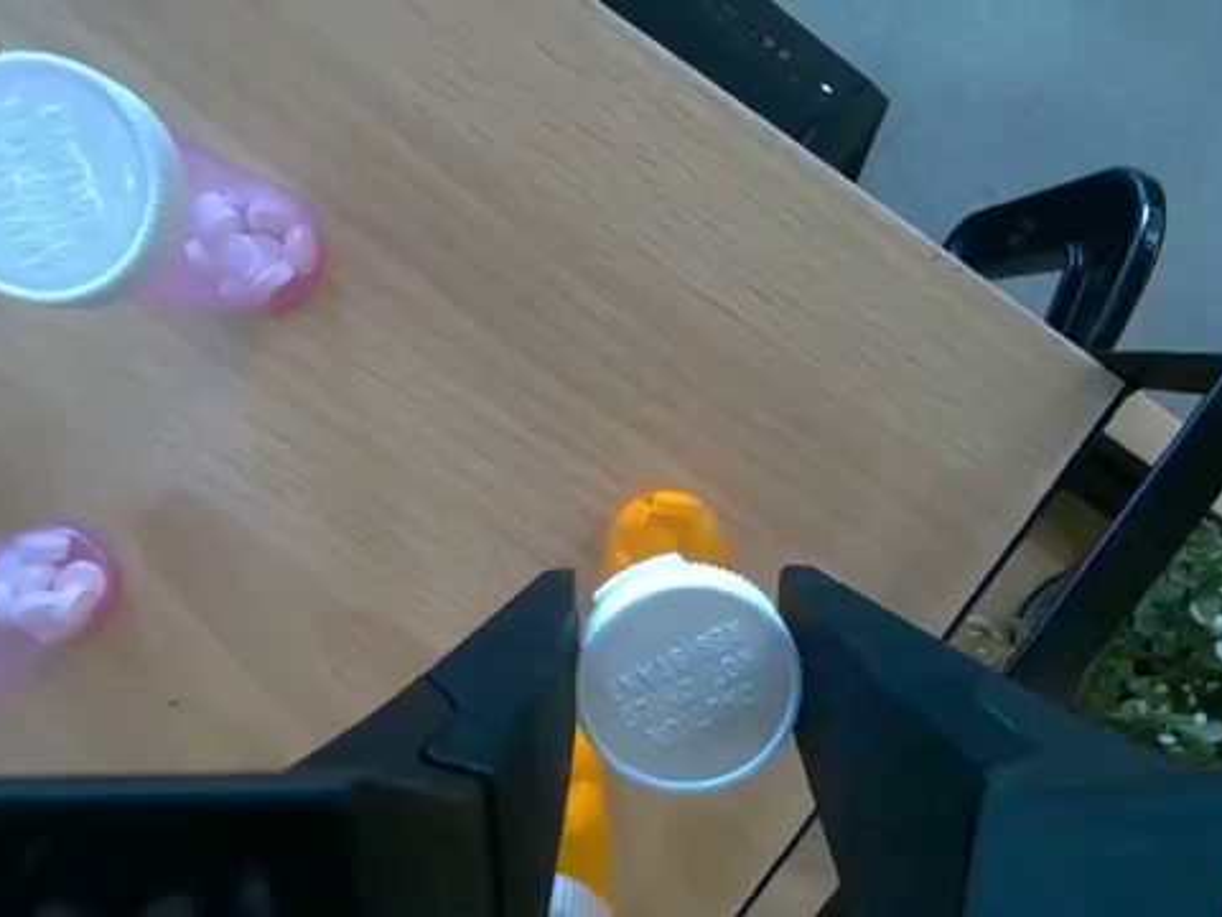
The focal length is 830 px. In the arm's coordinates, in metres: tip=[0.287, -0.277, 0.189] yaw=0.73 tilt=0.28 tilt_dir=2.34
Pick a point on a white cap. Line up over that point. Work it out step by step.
White cap: pixel (688, 658)
Where the gripper would land: (691, 600)
Error right in the image ≈ -0.001 m
Error up in the image ≈ -0.003 m
Image right, in the arm's axes = (cos(yaw), sin(yaw)) = (cos(0.73), sin(0.73)) = (0.745, 0.667)
Image up, in the arm's axes = (-sin(yaw), cos(yaw)) = (-0.667, 0.745)
Move = error right × image right + error up × image up = -0.001 × (0.745, 0.667) + (-0.003) × (-0.667, 0.745) = (0.001, -0.003) m
New position = tip + move = (0.287, -0.277) + (0.001, -0.003) = (0.288, -0.280) m
Length of the move = √(0.001² + (-0.003)²) = 0.003 m
Lined up to begin with (within 0.02 m)? 0.003 < 0.02, so yes
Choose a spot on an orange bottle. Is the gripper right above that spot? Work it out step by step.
Orange bottle: pixel (665, 523)
Where the gripper would land: (691, 600)
Error right in the image ≈ -0.001 m
Error up in the image ≈ 0.003 m
Image right, in the arm's axes = (cos(yaw), sin(yaw)) = (cos(0.73), sin(0.73)) = (0.745, 0.667)
Image up, in the arm's axes = (-sin(yaw), cos(yaw)) = (-0.667, 0.745)
Move = error right × image right + error up × image up = -0.001 × (0.745, 0.667) + 0.003 × (-0.667, 0.745) = (-0.003, 0.002) m
New position = tip + move = (0.287, -0.277) + (-0.003, 0.002) = (0.284, -0.275) m
Length of the move = √((-0.003)² + 0.002²) = 0.004 m
Lined up (within 0.02 m)? 0.004 < 0.02, so yes
